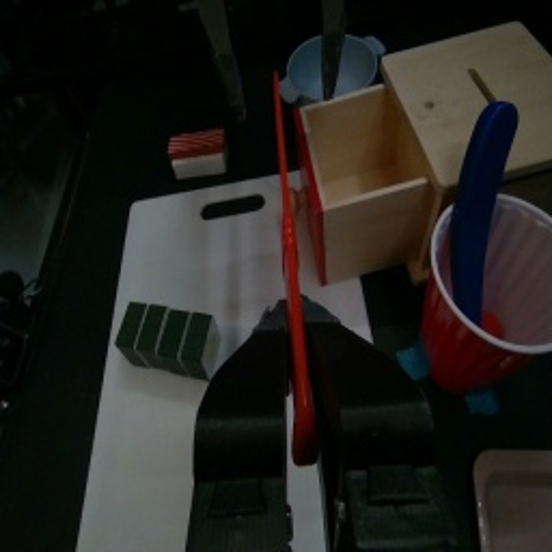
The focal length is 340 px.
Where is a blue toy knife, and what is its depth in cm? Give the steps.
Position in the image: (481, 173)
Endpoints: (453, 206), (493, 213)
Apparent size = √((493 − 453)² + (213 − 206)²) = 41 px
Real size ≈ 3.0 cm
Depth = focal length × real size ÷ apparent size = 340 × 3.0 ÷ 41 = 24.9 cm
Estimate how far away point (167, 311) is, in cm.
32.5
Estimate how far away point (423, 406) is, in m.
0.073
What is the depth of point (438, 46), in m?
0.351
